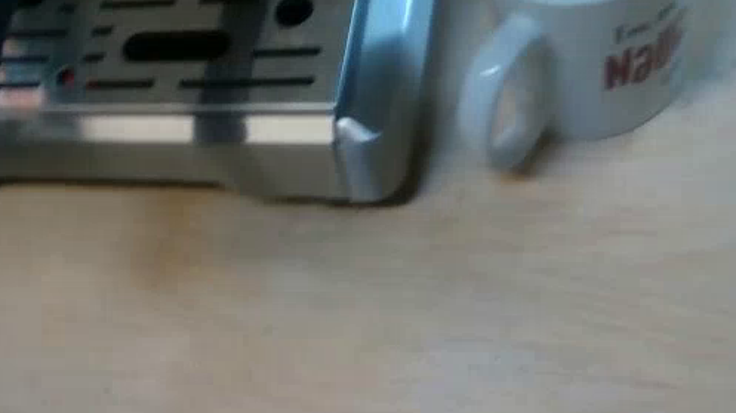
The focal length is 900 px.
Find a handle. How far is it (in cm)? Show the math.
Location: (516, 88)
Opposite edges: (481, 151), (541, 32)
Apparent size = sqrt((541 - 481)^2 + (151 - 32)^2) = 133 px
Physical size: about 5.2 cm
Depth = focal length * physical size / apparent size = 900 * 5.2 / 133 = 35.2 cm
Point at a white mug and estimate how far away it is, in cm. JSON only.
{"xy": [581, 62], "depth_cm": 36.4}
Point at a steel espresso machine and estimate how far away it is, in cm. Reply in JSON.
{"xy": [249, 68], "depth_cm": 41.1}
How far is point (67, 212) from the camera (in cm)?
48.0
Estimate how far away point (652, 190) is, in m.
0.402
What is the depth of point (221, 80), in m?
0.413
